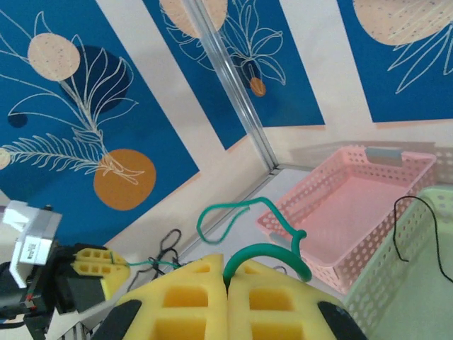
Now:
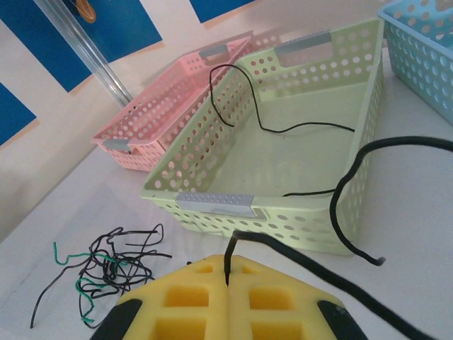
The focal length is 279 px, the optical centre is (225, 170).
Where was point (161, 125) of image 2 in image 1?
[312, 210]
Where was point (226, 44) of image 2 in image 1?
[401, 154]
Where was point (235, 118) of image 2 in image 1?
[410, 252]
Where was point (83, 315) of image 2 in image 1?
out of view
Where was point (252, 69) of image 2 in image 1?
[437, 201]
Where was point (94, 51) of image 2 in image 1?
[253, 116]
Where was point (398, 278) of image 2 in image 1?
out of view
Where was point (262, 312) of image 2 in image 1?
on the gripper
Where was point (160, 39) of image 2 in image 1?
[322, 123]
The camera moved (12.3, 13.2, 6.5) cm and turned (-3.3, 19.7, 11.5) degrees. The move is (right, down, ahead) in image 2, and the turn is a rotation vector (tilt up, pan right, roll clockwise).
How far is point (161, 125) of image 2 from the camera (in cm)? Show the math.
Match in image 1: (312, 210)
Lens distortion: small
With the camera's turn undone = (312, 210) rotated by (3.3, -19.7, -11.5) degrees = (218, 184)
Shift in y = 184 − 125 = 59 px
Pixels from centre = 184 − 170 = 14 px
Depth = (focal length × move down − pixels from centre × move ahead) ÷ shift = (279 × 13.2 − 14 × 6.5) ÷ 59 = (3682.8 − 91) ÷ 59 = 3591.8 ÷ 59 = 60.9 cm
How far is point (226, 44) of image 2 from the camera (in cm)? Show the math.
Match in image 1: (401, 154)
Lens distortion: small
With the camera's turn undone = (401, 154) rotated by (3.3, -19.7, -11.5) degrees = (281, 119)
Shift in y = 119 − 44 = 75 px
Pixels from centre = 119 − 170 = -51 px
Depth = (focal length × move down − pixels from centre × move ahead) ÷ shift = (279 × 13.2 − (-51) × 6.5) ÷ 75 = (3682.8 − (-331.5)) ÷ 75 = 4014.3 ÷ 75 = 53.5 cm
